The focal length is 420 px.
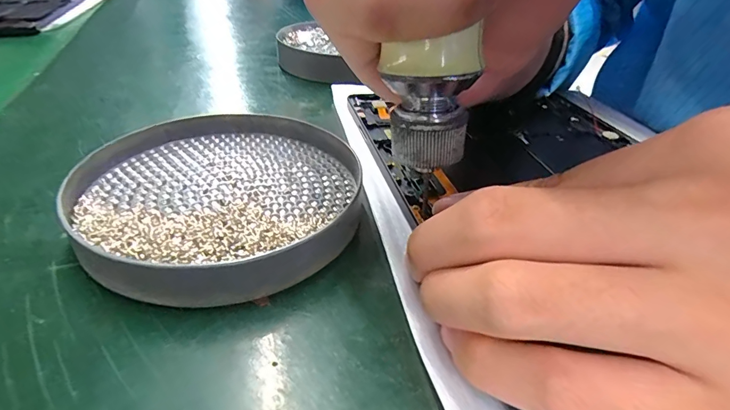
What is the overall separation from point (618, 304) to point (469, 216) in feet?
0.117

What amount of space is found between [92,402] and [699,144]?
16.7cm

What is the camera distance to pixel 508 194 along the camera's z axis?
0.102 metres

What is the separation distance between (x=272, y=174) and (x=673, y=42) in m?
0.231

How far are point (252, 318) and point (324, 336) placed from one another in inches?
0.94

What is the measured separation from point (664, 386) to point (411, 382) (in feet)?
0.198

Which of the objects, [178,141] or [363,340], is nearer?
[363,340]

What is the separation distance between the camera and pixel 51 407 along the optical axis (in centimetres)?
10.8

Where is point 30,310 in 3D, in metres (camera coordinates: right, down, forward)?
(-0.106, 0.034, 0.131)

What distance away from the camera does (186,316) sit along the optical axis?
0.133 metres

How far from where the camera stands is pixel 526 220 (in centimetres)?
9.6

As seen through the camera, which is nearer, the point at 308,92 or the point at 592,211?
the point at 592,211

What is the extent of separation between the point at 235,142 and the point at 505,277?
0.548ft

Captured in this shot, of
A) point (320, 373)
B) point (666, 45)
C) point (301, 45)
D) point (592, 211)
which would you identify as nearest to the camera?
point (592, 211)

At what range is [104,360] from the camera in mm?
119

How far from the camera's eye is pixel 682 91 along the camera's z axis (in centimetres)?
23.8

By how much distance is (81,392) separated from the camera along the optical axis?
0.112 m

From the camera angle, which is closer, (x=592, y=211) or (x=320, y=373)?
(x=592, y=211)

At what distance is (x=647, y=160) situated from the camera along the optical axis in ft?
0.369

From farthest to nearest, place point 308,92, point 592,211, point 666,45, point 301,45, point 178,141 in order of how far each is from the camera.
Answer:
point 301,45, point 308,92, point 666,45, point 178,141, point 592,211

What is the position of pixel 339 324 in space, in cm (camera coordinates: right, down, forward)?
(-0.8, 3.9, 13.6)

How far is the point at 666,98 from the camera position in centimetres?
24.5

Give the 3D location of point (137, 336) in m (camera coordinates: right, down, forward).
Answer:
(-0.069, 0.040, 0.125)
